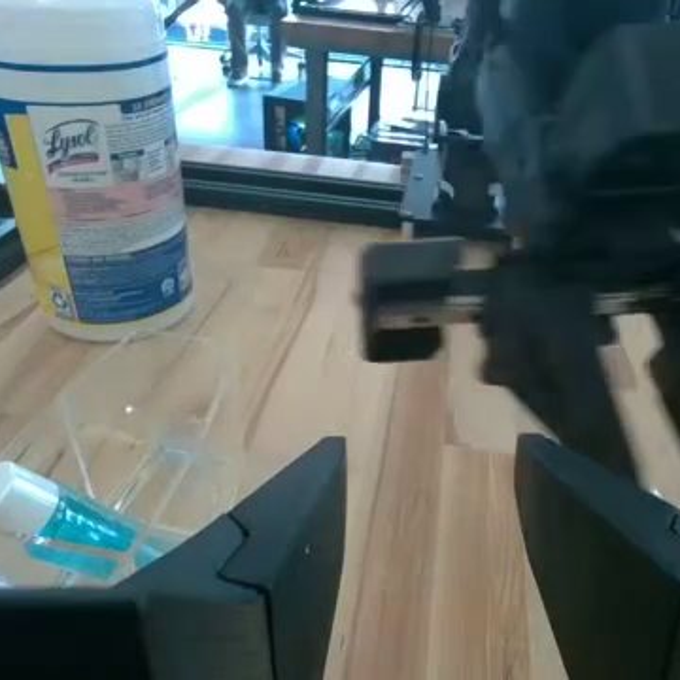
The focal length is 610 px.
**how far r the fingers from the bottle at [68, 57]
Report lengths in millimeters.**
330 millimetres

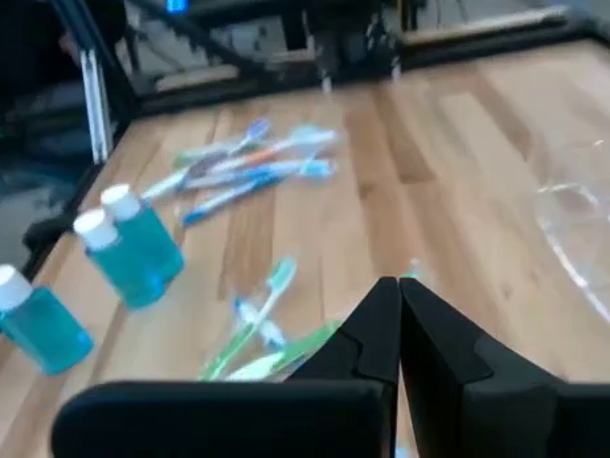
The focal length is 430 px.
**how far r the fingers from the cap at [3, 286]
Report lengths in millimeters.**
288 millimetres

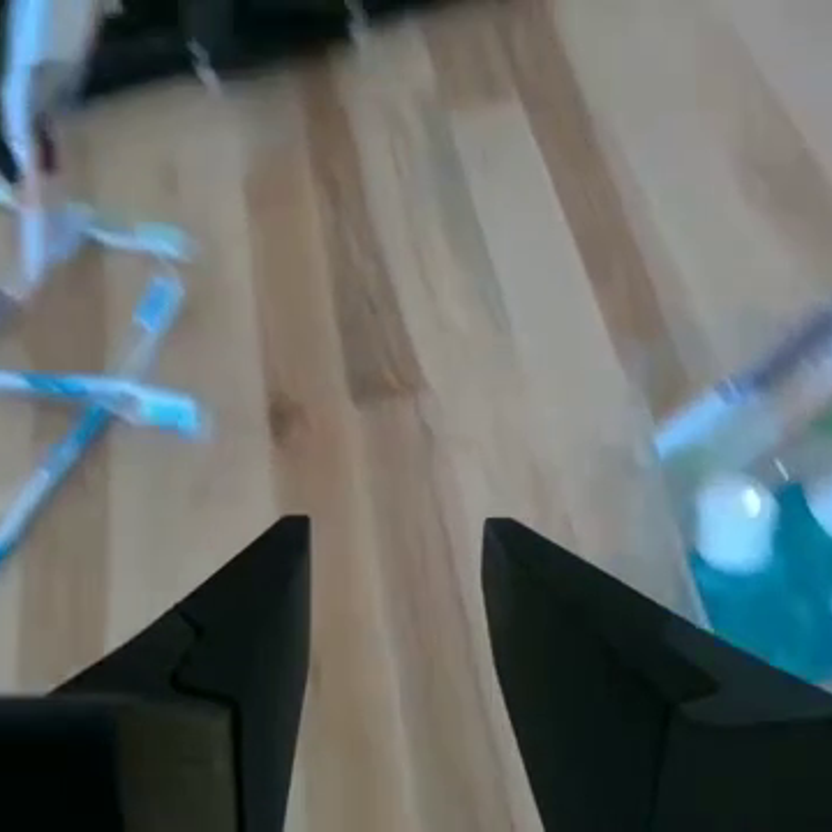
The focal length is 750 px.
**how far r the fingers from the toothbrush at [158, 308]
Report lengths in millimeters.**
352 millimetres

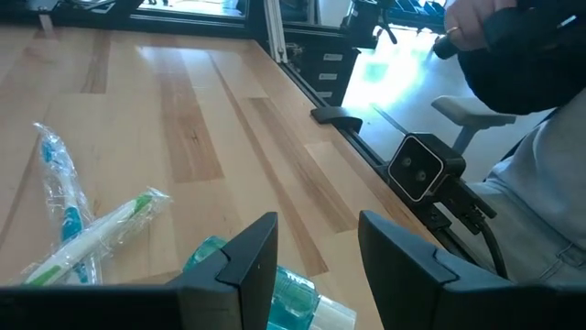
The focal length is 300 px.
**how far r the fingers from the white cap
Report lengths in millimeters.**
65 millimetres

